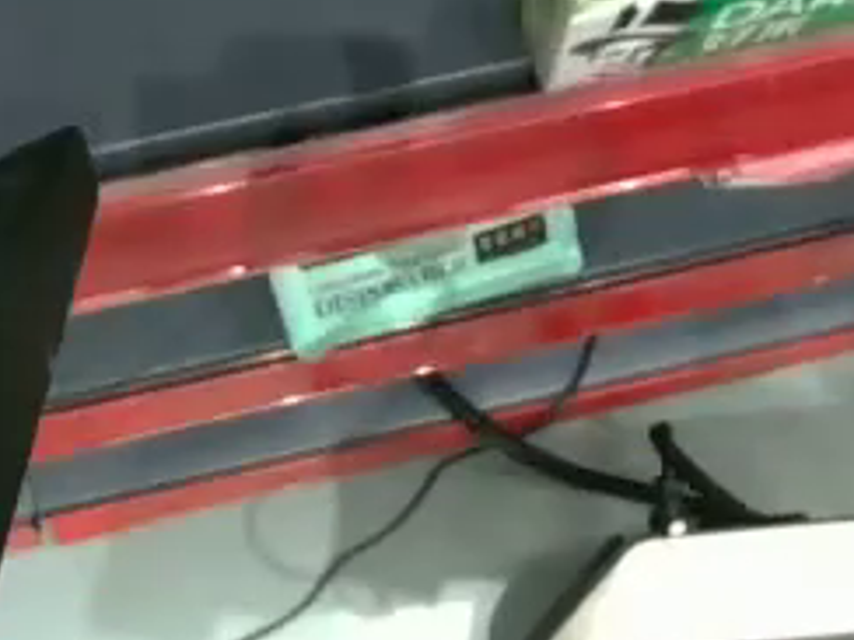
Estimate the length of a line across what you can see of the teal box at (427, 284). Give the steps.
True size ≈ 17.5 cm
Endpoints: (283, 316), (580, 251)
Apparent size = √((580 − 283)² + (316 − 251)²) = 304 px
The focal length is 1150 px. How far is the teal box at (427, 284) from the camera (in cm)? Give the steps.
Depth = focal length × true size / apparent size = 1150 × 17.5 / 304 = 66.2 cm
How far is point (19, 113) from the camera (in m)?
0.282
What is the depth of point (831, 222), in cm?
71.6
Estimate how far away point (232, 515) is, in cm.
113.2
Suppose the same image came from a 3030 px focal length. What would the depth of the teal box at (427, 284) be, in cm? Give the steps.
Depth = focal length × true size / apparent size = 3030 × 17.5 / 304 = 174.4 cm
